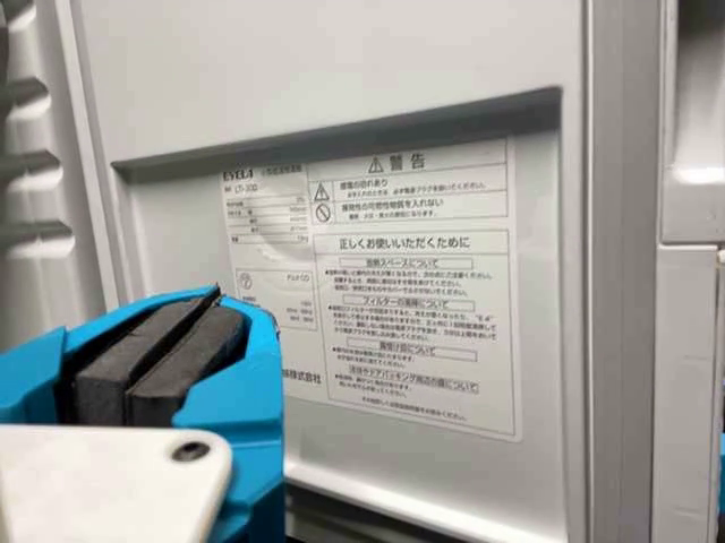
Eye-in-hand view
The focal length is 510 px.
Prompt: Please tell me the depth of the printed label at pixel (418, 328) as seen from the camera. Tell me briefly.
Response: Depth: 21.3 cm.

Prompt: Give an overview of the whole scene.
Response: The camera faces a whitish appliance panel with a recessed area holding printed warnings and instructions in Japanese. A blue gripper with dark grey pads and a white part reaches in from the lower left. A ridged wall is visible at the left, and pale vertical edges run down the right side.

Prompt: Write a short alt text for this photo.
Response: A blue gripper with dark pads in front of a pale panel bearing Japanese instructions.

Prompt: I'd like the distance from the camera to the point at (668, 146). Tell me briefly.
Response: 15.5 cm.

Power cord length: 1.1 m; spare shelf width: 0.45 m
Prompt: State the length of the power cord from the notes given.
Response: 1.1 m

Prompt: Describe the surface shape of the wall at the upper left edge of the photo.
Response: It has a column of rounded, horizontal ridges.

Prompt: Does the point at (50, 120) lie farther from the camera than the point at (434, 524)? True or false?
Response: true

